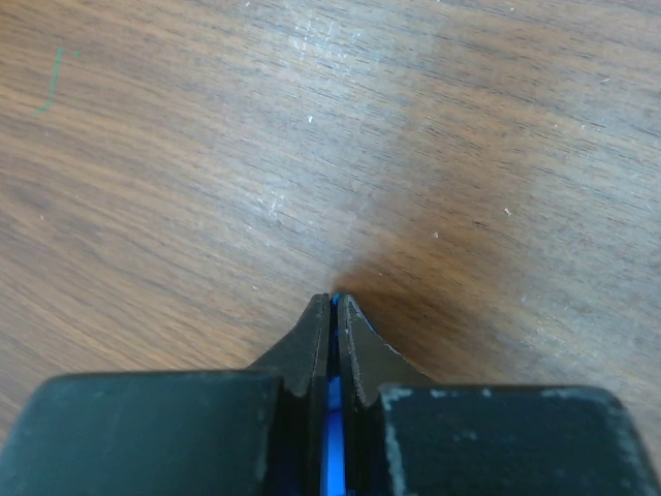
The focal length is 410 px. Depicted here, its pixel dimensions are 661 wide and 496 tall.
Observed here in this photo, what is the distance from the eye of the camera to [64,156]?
0.178 meters

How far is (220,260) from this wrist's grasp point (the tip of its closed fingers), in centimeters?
5.4

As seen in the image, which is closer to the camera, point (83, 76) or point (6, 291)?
point (83, 76)

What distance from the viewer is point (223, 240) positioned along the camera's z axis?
16.5 centimetres

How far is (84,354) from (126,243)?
0.080 metres

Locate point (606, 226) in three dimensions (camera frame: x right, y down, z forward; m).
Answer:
(0.080, -0.008, 0.120)

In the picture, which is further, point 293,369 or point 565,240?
point 565,240

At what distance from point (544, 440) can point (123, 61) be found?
181mm

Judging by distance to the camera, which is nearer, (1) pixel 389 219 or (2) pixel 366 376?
(2) pixel 366 376

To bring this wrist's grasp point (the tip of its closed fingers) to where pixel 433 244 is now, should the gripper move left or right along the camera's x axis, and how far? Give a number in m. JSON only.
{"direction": "right", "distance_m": 0.034}

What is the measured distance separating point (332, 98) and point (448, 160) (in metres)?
0.043

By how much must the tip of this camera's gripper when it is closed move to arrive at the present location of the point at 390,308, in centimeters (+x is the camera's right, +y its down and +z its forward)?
(2.1, 0.2, 0.2)

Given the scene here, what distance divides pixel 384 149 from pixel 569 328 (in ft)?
0.278

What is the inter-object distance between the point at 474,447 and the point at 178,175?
159 millimetres

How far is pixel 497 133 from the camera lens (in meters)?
0.122

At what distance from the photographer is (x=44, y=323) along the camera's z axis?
0.219 meters

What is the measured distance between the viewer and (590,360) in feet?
0.439

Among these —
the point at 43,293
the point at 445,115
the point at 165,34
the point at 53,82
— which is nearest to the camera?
the point at 445,115

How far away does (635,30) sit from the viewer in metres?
0.104

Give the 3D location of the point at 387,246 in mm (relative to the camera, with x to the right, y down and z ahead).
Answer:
(17, -3, 144)

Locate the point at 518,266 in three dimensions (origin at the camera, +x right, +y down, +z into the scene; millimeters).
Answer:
(59, 4, 132)

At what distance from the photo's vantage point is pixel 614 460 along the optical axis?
0.030 metres

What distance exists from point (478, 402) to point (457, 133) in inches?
4.27

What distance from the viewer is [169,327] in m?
0.190

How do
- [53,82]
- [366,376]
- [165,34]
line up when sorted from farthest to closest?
[53,82]
[165,34]
[366,376]

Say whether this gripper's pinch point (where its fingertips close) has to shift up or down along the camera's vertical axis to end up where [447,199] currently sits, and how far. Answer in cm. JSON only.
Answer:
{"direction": "up", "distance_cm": 3.6}

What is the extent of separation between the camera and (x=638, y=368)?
130 mm
